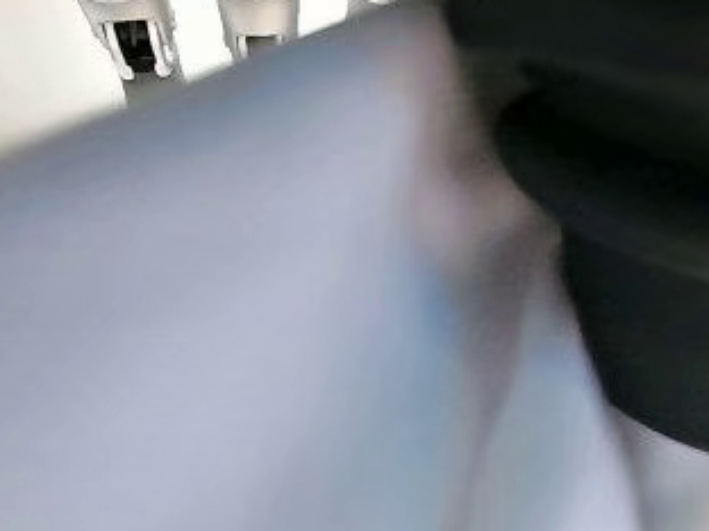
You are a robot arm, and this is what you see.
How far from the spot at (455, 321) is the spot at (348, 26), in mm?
32 millimeters
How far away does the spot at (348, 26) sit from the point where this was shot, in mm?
72 millimeters
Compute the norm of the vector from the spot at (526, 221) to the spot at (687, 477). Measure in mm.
34 millimeters
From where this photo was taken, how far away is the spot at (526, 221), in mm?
75 millimeters
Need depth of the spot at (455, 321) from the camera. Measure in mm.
73 millimeters
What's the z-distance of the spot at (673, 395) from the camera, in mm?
68 millimeters
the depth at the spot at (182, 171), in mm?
98 millimeters
